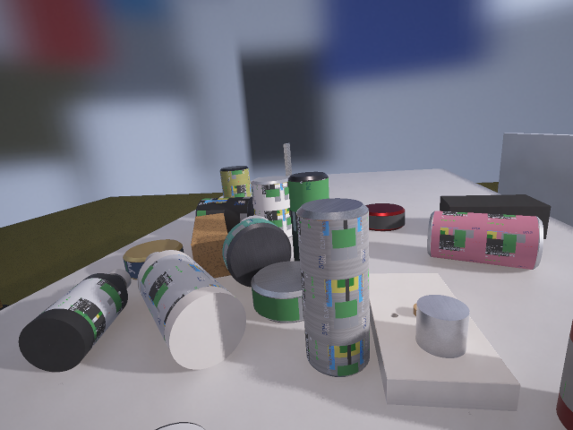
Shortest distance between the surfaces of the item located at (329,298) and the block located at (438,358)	0.006 m
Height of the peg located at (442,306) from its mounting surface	0.031 m
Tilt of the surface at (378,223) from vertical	0 deg
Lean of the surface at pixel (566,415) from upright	0 deg
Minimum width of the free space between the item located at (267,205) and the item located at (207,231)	0.056 m
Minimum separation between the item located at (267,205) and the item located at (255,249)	0.123 m
